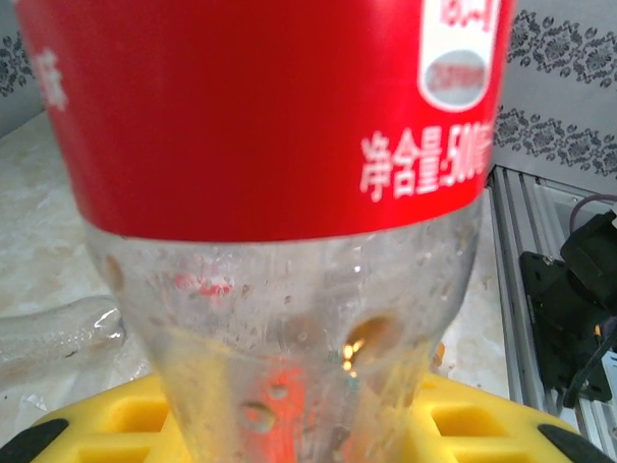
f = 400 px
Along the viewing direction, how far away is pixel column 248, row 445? 5.5 cm
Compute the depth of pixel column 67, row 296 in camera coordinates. 39.9 cm
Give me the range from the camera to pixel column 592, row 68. 58.3 cm
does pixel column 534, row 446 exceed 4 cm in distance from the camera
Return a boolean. true
